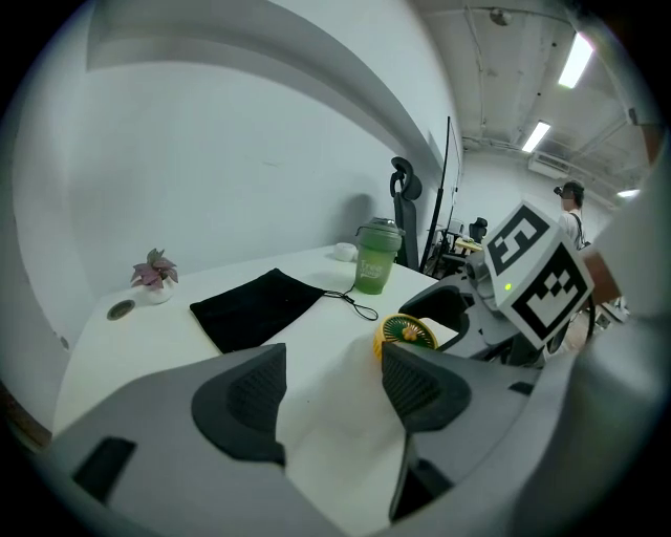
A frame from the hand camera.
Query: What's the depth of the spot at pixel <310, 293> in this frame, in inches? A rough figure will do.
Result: The spot at pixel <310, 293> sits about 12 in away.
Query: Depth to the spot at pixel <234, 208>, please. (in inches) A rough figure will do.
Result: 16 in or so.
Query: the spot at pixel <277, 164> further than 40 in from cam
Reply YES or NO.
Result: NO.
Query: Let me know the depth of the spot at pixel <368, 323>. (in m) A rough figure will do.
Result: Approximately 0.25 m.
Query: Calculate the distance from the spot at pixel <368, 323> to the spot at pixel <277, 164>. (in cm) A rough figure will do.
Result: About 52 cm apart.
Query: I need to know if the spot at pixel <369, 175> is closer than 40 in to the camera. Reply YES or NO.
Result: YES.
